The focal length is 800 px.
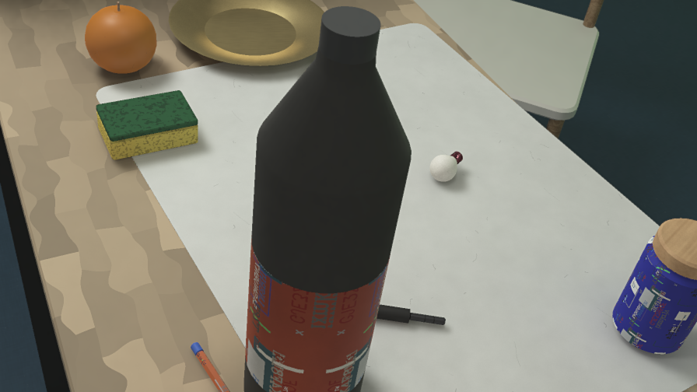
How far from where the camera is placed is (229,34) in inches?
37.87

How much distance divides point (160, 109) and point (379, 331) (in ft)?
1.050

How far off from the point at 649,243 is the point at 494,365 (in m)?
0.158

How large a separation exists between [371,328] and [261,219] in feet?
0.396

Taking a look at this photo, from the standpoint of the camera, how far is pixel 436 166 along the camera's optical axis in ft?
2.600

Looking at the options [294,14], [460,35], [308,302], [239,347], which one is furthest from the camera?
[460,35]

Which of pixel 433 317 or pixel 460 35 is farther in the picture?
pixel 460 35

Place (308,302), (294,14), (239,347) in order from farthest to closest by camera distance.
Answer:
(294,14)
(239,347)
(308,302)

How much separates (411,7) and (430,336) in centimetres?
55.8

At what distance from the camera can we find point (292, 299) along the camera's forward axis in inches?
18.95

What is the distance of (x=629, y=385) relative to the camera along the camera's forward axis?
64.5 centimetres

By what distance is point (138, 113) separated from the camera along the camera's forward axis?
0.786 meters

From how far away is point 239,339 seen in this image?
0.634 m

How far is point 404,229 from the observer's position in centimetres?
75.0

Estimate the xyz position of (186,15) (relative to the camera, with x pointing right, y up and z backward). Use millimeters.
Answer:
(-195, 218, -967)

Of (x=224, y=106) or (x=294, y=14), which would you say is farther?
(x=294, y=14)

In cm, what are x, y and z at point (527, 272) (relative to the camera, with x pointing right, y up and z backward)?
(16.2, -6.9, -72.7)

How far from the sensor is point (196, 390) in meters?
0.595

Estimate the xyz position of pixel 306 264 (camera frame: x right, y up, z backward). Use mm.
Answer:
(-24, -39, -459)

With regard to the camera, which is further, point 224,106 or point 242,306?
point 224,106

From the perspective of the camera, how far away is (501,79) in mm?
1690

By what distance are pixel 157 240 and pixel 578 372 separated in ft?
1.219

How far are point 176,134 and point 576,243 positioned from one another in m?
0.399
